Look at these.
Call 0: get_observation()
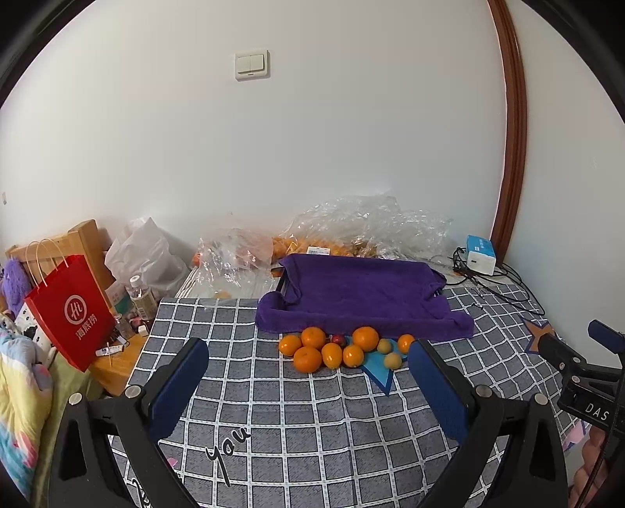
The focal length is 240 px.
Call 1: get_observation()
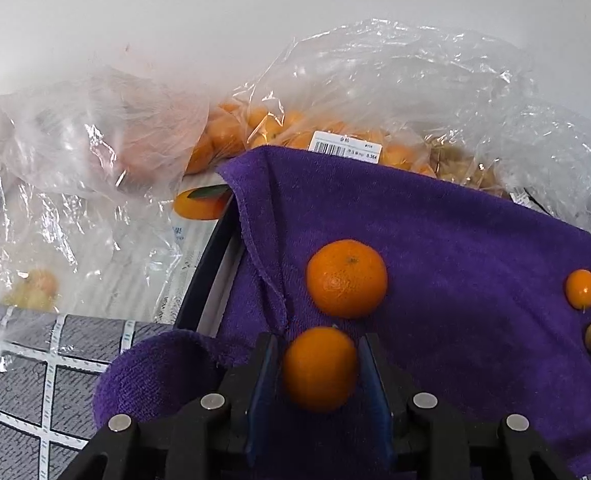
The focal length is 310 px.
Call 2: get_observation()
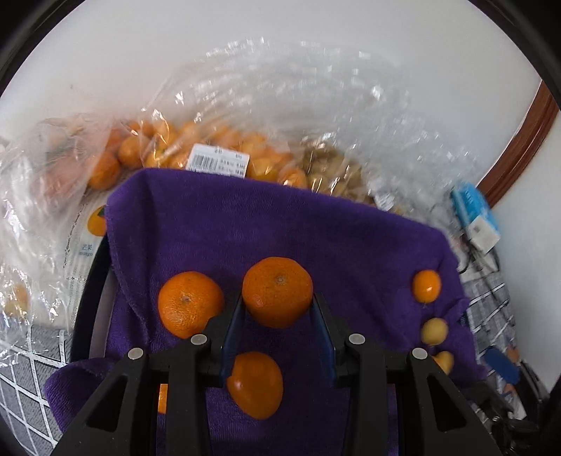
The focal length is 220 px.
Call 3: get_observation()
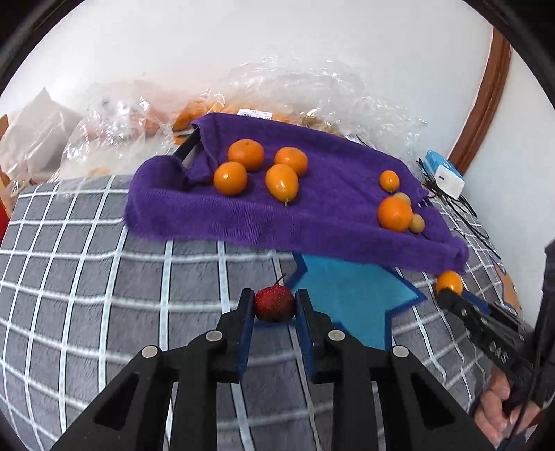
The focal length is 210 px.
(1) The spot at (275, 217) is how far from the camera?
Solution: 5.9 inches.
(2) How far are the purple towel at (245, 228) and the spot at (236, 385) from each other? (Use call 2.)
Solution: 4.6 inches.
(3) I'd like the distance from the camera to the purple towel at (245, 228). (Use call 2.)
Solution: 6.8 inches.
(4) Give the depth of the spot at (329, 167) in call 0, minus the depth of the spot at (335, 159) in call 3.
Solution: 11.2 inches.
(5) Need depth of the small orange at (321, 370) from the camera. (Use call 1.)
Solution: 4.2 inches.
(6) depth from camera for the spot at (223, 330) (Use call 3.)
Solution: 3.1 inches.
